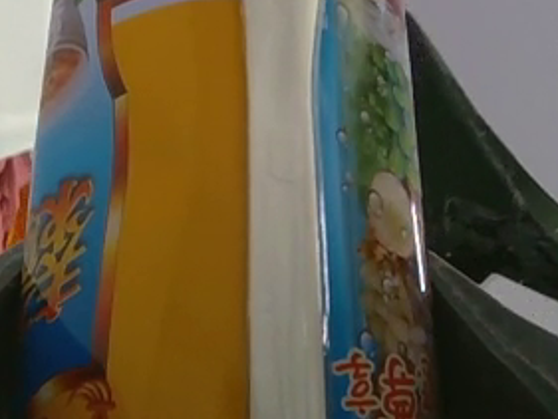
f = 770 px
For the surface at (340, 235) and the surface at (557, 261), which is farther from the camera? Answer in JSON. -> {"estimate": "surface at (557, 261)"}
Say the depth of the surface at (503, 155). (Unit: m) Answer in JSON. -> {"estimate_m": 0.241}
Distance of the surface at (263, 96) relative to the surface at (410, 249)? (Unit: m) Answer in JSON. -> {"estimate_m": 0.028}
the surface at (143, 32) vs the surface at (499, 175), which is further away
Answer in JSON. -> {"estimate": "surface at (499, 175)"}
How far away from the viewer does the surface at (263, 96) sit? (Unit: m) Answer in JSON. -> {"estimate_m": 0.101}
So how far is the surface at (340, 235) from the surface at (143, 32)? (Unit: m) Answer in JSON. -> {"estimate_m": 0.040}
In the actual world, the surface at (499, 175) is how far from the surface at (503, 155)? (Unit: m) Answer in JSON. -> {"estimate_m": 0.007}
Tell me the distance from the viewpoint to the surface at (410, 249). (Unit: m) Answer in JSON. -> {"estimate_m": 0.106}
